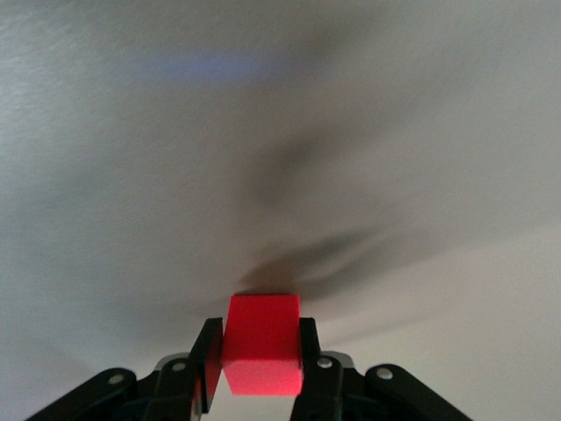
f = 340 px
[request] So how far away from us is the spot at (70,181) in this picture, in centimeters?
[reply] Somewhere near 12.6 cm.
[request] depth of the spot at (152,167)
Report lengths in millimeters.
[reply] It's roughly 123 mm from the lens.
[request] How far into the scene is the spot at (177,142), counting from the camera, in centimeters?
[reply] I'd estimate 11.7 cm.
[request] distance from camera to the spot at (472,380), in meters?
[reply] It's 0.252 m away.
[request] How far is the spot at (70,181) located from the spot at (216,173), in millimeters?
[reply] Roughly 55 mm.
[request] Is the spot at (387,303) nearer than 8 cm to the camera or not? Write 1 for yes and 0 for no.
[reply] 0
